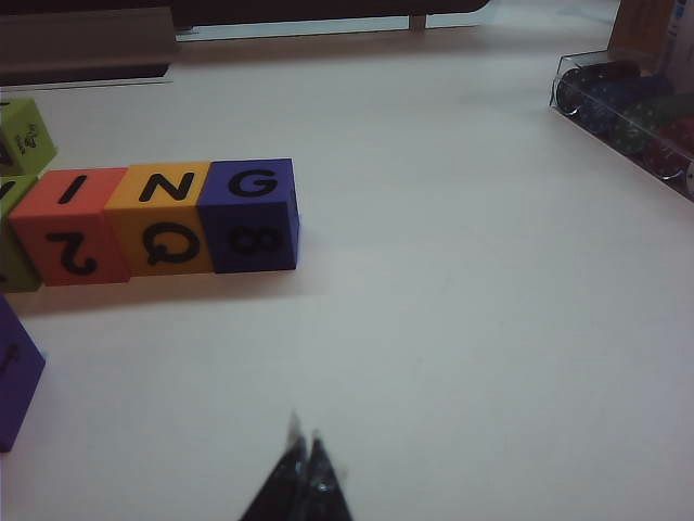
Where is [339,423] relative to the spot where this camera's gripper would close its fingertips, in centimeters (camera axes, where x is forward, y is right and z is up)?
(12.9, 0.3, -3.8)

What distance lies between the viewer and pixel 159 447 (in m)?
0.22

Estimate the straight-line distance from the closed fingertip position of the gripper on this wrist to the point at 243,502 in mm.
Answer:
125

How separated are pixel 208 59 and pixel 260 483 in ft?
1.87

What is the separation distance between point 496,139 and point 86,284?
1.127 ft

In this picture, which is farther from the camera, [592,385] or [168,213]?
[168,213]

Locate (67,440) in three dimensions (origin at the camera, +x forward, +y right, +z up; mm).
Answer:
(222, -128, -81)

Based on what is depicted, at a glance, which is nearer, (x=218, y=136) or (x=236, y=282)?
(x=236, y=282)

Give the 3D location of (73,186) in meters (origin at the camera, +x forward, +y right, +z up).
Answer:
(0.294, -0.166, 0.043)

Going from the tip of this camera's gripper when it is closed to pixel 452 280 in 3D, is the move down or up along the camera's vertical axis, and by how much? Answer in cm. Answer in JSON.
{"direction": "up", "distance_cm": 2.4}

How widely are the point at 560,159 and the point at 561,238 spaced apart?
0.371 feet

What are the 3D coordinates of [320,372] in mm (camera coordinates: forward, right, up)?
(248, -17, -57)

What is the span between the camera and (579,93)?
0.45m

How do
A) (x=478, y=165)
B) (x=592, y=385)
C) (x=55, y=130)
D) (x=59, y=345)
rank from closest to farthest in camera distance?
(x=592, y=385)
(x=59, y=345)
(x=478, y=165)
(x=55, y=130)

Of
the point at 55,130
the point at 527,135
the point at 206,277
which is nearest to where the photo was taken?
the point at 206,277

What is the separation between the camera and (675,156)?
1.177ft

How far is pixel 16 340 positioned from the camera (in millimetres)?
232

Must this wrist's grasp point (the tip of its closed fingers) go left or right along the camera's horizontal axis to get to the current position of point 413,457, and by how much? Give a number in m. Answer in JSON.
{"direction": "right", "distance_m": 0.035}

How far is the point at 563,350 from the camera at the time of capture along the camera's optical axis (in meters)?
0.26

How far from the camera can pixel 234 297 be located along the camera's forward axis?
11.44 inches

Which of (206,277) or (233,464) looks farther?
(206,277)

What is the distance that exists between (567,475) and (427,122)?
0.35 m

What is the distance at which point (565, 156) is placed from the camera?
412 millimetres

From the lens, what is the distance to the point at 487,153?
0.42 meters

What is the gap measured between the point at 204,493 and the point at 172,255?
14.6cm

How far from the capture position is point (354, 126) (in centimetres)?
46.8

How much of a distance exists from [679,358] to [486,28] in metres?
0.59
